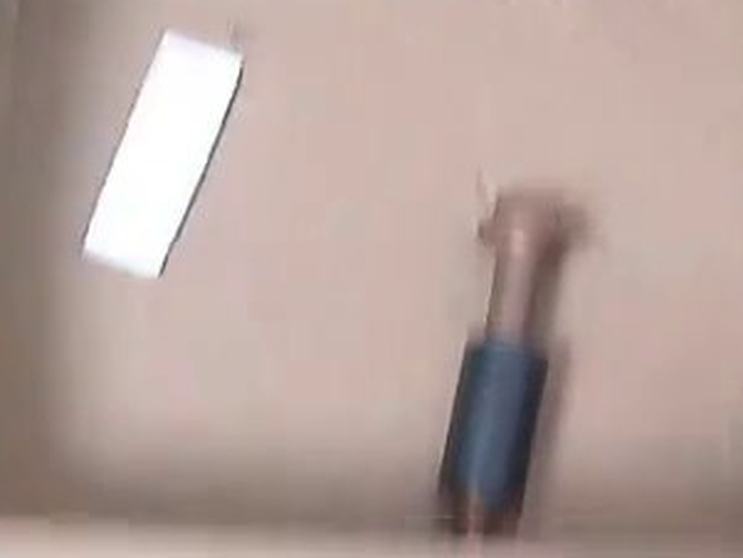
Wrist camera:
Please estimate the real-world length of the white label, taking its longest visible dimension.
Answer: 5.4 cm
What would you say the width of the white label is?
Answer: 1.9 cm
How far into the scene is the white label, counting from the camera?
Answer: 24.1 cm
